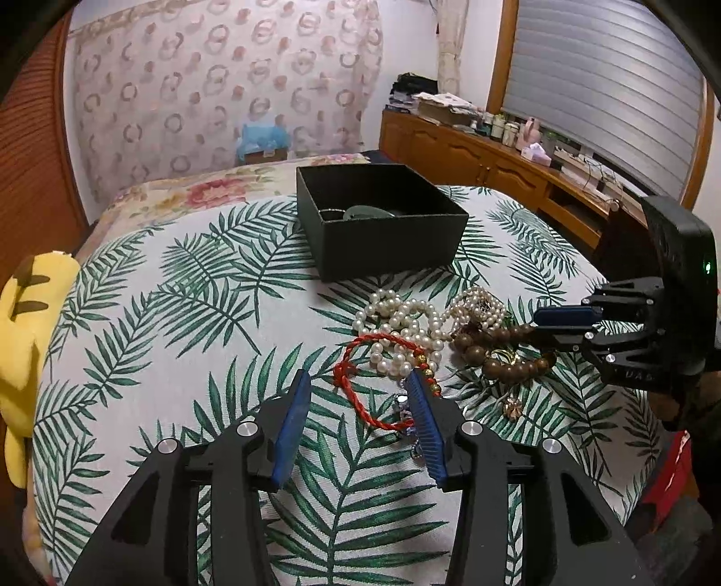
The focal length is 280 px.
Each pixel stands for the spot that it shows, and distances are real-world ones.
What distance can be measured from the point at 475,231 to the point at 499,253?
45 mm

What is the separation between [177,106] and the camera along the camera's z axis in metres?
1.171

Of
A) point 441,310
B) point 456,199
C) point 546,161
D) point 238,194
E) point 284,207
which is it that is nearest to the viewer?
point 441,310

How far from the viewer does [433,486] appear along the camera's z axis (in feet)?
0.400

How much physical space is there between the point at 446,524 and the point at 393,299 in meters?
0.152

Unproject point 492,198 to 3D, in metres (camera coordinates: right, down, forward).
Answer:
(0.227, -0.185, 0.410)

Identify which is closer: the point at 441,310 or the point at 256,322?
the point at 256,322

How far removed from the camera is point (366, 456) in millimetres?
133

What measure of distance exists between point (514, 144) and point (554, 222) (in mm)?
631

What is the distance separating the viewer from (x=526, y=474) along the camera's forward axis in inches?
2.39

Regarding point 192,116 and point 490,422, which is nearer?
point 490,422

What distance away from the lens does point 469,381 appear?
0.170 metres

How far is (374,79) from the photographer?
162.0 cm

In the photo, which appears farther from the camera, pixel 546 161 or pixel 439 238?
pixel 546 161

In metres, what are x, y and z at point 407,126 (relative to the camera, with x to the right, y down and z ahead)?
(0.350, -1.330, 1.719)

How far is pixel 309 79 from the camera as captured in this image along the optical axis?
1472 millimetres

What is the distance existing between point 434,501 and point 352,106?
2304mm

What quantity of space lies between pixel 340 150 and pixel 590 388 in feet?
7.376

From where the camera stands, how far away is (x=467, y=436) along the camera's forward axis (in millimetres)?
71

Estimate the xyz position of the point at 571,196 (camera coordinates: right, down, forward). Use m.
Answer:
(1.040, -0.544, 0.989)

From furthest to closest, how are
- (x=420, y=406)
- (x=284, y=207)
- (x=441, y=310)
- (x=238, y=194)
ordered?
(x=238, y=194), (x=284, y=207), (x=441, y=310), (x=420, y=406)

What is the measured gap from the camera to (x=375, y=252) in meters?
0.212

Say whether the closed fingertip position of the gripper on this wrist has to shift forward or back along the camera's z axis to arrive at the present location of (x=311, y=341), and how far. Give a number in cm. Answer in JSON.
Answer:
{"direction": "forward", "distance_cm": 5.1}

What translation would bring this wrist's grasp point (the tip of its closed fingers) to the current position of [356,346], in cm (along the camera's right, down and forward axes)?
(-0.2, -0.9, 5.2)

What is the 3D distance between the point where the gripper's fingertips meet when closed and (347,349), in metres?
0.038

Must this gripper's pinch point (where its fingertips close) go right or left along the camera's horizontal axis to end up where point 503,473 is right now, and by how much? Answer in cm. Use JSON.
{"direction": "right", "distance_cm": 3.7}

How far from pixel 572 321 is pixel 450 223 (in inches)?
5.07
